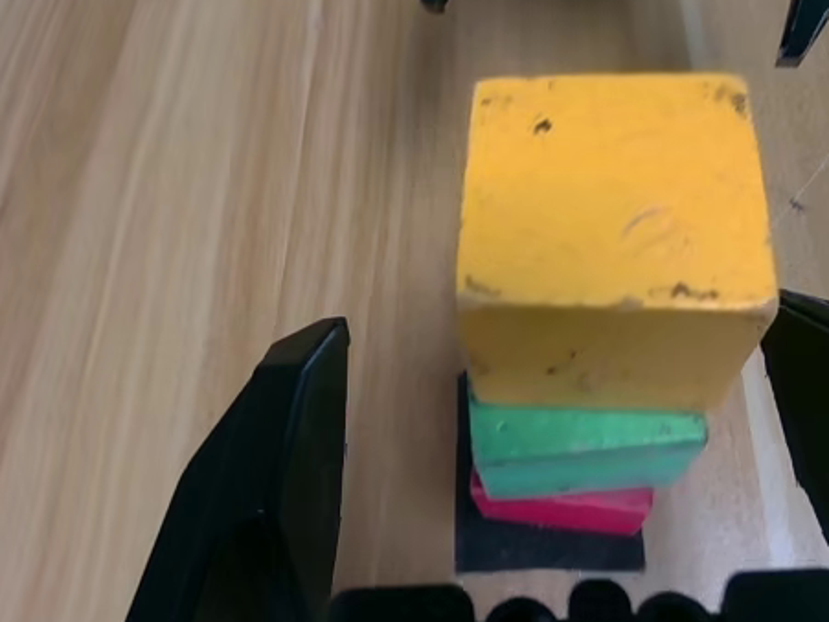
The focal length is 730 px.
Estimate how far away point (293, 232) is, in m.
0.238
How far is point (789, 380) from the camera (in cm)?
11.1
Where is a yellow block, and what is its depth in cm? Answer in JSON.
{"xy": [616, 286], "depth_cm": 9.3}
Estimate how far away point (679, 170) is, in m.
0.100
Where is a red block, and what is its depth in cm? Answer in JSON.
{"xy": [620, 512], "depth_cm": 16.1}
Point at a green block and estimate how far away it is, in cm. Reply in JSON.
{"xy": [530, 451], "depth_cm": 12.3}
